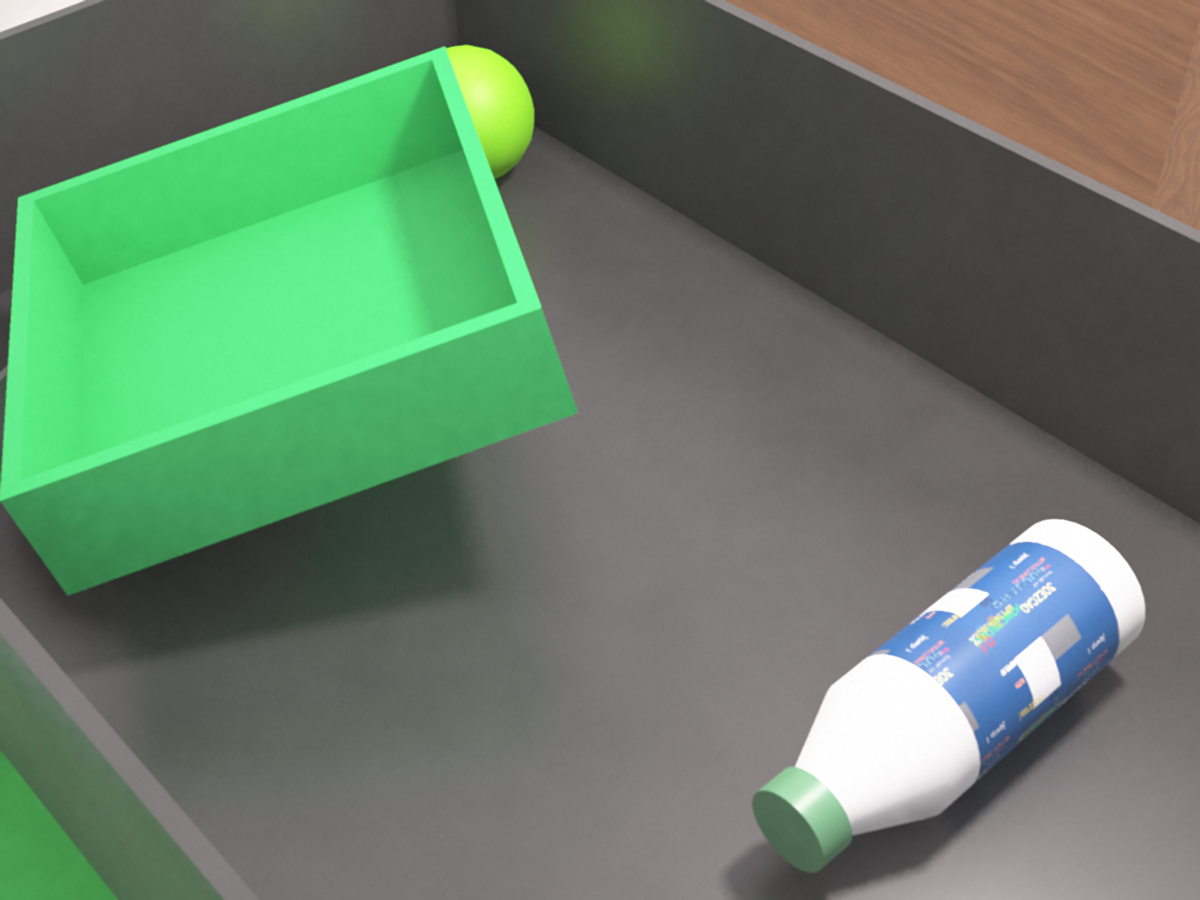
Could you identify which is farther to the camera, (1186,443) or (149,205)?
(149,205)

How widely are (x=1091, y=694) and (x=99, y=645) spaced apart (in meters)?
0.357

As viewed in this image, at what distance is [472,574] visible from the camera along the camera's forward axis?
0.622 m

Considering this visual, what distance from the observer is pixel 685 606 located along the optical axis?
608 mm

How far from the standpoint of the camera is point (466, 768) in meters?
0.557

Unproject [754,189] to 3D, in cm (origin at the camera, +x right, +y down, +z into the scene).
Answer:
(7.0, -11.8, 74.3)

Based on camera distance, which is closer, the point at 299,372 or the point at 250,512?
the point at 250,512

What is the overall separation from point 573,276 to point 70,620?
0.911 feet

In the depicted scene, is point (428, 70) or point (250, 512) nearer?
point (250, 512)

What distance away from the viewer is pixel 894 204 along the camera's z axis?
67.9cm

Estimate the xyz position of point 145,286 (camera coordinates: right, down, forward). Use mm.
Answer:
(-190, -68, 685)

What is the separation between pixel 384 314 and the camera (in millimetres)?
629

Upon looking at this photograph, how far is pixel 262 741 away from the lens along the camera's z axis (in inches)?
22.30

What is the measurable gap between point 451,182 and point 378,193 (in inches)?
1.29

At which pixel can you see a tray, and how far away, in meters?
(259, 309), 0.652 meters

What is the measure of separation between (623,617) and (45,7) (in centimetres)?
257.3

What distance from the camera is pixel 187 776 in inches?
21.89

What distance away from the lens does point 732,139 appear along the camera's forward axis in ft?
2.421
